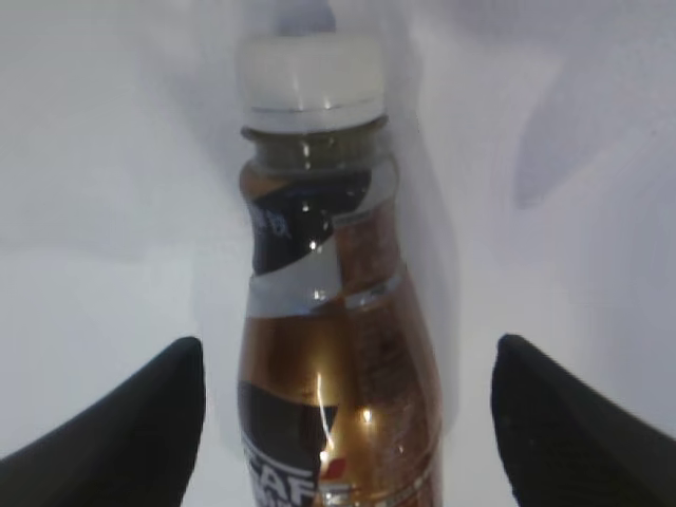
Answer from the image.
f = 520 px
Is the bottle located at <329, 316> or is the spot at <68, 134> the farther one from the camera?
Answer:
The spot at <68, 134>
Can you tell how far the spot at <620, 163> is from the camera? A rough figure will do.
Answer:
145 mm
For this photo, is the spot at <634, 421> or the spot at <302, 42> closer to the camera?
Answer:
The spot at <634, 421>
